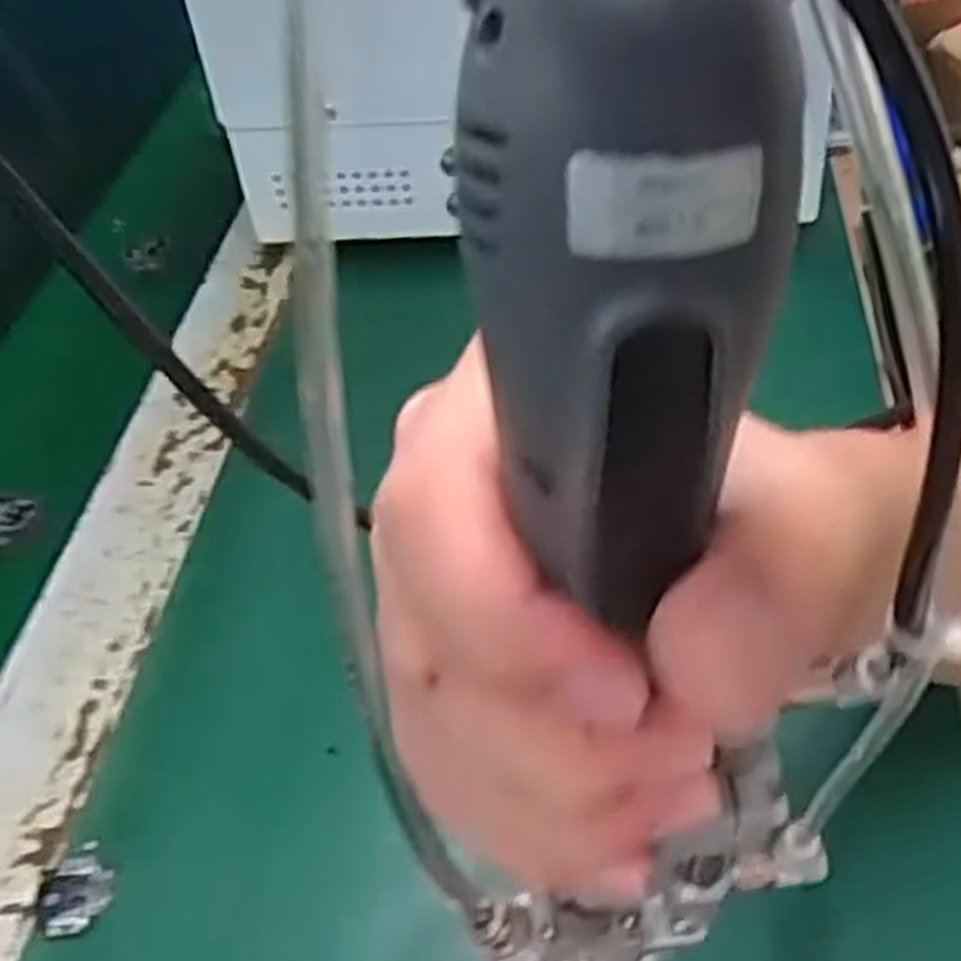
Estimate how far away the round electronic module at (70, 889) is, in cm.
34.3
